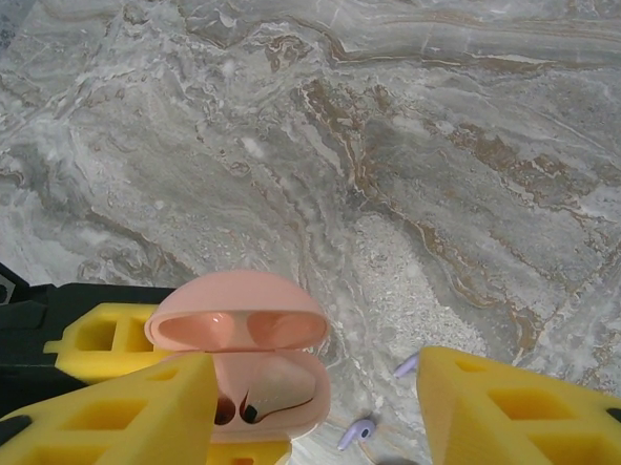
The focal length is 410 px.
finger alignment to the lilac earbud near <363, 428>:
Right by 1.5 in, then down by 8.1 in.
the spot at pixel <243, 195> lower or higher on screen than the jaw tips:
Higher.
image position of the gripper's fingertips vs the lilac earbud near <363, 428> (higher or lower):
Higher.
